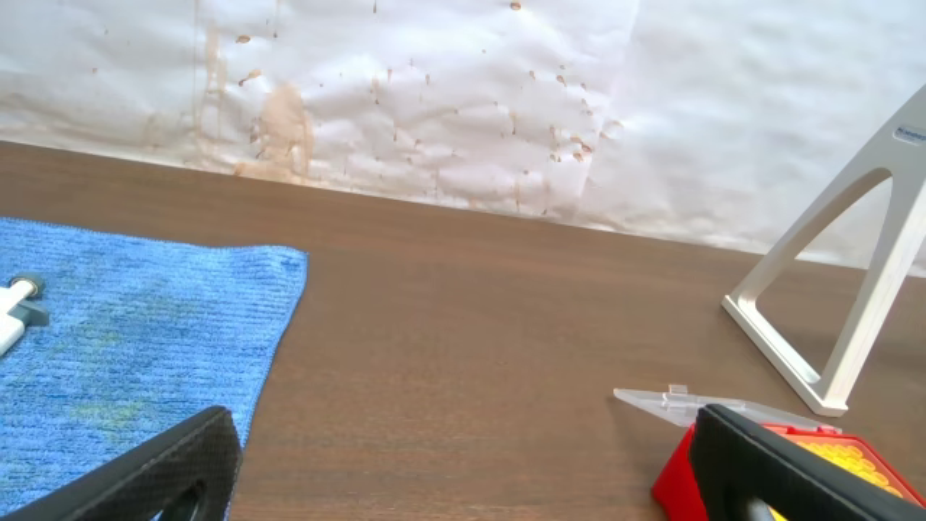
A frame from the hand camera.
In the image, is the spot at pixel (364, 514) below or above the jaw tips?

below

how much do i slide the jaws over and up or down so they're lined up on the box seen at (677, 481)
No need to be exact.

right 12 centimetres and down 16 centimetres

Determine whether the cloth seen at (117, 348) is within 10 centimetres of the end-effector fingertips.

no

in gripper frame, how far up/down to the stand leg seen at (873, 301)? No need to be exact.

down 12 centimetres

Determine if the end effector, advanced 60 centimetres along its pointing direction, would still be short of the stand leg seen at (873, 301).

no

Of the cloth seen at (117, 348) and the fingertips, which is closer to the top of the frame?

the cloth seen at (117, 348)

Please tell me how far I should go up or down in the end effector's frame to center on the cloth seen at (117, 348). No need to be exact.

down 11 centimetres

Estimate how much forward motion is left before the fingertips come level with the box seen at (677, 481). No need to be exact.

12 centimetres

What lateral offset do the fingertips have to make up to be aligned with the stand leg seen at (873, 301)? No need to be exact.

right 32 centimetres

